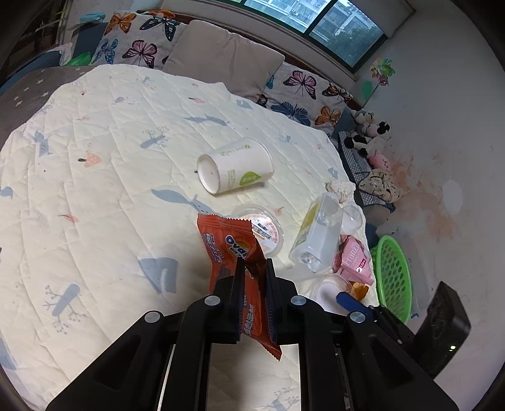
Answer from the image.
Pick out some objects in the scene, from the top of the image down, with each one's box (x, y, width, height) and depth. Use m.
1. beige pillow: [162, 20, 122, 82]; 0.738 m
2. butterfly print pillow: [258, 62, 94, 73]; 0.973 m
3. stuffed toy: [349, 109, 25, 16]; 1.144 m
4. stuffed toy: [361, 121, 29, 17]; 1.041 m
5. stuffed toy: [344, 131, 27, 27]; 1.194 m
6. white paper cup: [197, 138, 77, 56]; 0.239 m
7. stuffed toy: [368, 154, 21, 17]; 1.071 m
8. round plastic container: [230, 204, 54, 54]; 0.234 m
9. round plastic container: [342, 204, 21, 31]; 0.378 m
10. pink snack packet: [333, 235, 41, 50]; 0.263 m
11. green plastic basket: [370, 236, 42, 87]; 0.502 m
12. round plastic container: [310, 274, 42, 42]; 0.265 m

